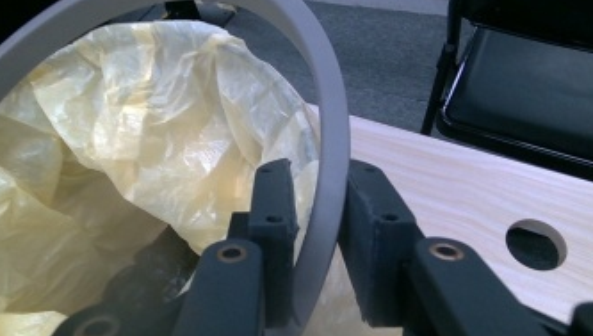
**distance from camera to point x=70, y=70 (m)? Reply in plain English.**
Somewhere near 0.194 m.

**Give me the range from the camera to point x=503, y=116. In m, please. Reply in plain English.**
Roughly 0.734 m from the viewpoint.

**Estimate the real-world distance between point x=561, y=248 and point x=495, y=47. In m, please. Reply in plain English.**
Just about 0.585 m.

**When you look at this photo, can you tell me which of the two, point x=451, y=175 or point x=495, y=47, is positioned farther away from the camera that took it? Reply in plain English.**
Point x=495, y=47, by depth.

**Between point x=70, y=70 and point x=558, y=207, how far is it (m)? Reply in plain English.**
0.424 m or so.

